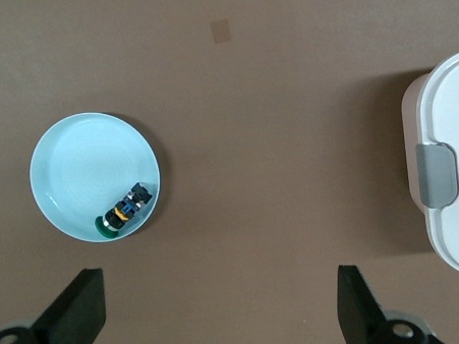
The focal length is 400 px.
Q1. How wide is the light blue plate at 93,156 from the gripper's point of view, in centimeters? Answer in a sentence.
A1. The breadth of the light blue plate at 93,156 is about 18.6 centimeters.

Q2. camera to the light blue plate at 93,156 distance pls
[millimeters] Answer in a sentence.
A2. From the viewpoint of this photo, the light blue plate at 93,156 is 563 millimeters away.

